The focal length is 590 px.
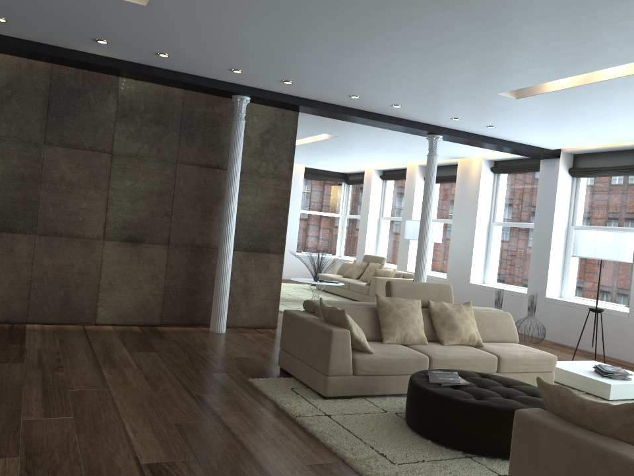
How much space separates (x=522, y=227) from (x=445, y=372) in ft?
21.5

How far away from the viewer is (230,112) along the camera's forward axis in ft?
24.1

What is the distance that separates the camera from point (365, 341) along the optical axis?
16.0 ft

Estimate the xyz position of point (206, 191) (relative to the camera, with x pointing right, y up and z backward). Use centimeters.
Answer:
(-138, 58, -727)

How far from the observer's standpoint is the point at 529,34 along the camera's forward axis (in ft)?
14.5

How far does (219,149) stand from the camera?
7.32 metres

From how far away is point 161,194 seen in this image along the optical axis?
704 centimetres

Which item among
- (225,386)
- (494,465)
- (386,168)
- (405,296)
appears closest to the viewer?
(494,465)

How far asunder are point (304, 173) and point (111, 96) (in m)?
9.01

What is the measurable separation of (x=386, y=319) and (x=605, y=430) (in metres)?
2.93

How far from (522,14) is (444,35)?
0.71m

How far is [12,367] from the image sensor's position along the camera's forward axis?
4764 millimetres

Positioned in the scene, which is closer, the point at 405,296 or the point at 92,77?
the point at 405,296

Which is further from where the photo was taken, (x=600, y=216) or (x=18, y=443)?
(x=600, y=216)

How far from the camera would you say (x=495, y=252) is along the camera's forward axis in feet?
35.8

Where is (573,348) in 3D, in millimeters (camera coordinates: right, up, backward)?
(3807, -1643, -8729)

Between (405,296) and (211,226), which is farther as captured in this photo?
(211,226)

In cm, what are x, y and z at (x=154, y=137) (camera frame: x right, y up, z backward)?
(-194, 120, -696)

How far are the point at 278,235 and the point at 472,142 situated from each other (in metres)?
3.30

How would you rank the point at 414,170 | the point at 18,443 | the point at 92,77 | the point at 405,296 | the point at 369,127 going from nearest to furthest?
the point at 18,443, the point at 405,296, the point at 92,77, the point at 369,127, the point at 414,170

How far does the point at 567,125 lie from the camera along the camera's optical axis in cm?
740

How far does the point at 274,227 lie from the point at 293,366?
9.18ft

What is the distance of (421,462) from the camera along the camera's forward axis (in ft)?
11.8
